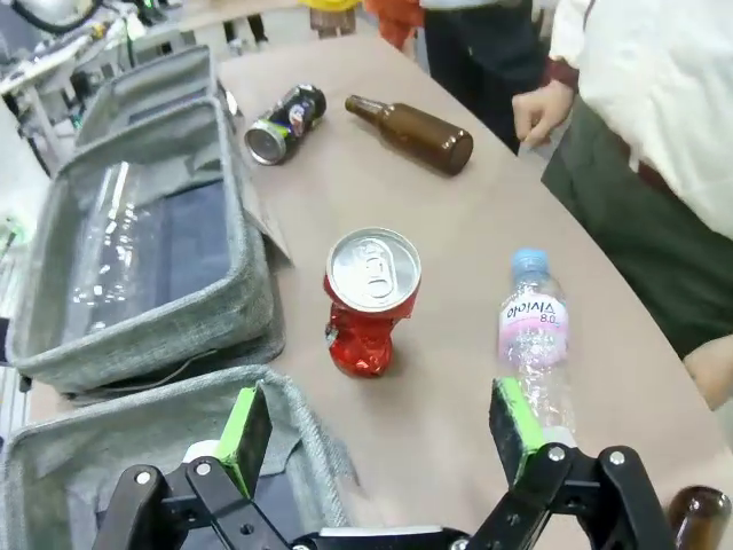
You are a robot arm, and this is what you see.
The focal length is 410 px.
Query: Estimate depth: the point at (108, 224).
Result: Approximately 41.6 cm.
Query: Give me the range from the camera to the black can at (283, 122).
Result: 48.9 cm, roughly.
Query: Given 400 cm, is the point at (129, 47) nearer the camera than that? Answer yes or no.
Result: Yes.
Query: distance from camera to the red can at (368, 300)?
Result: Somewhere near 21.8 cm.
